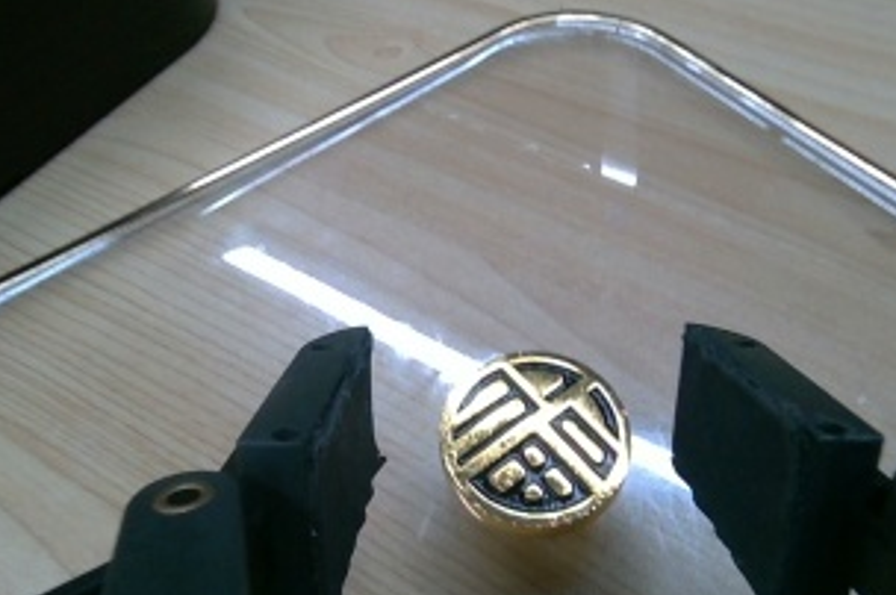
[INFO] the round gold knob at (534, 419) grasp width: 3 cm
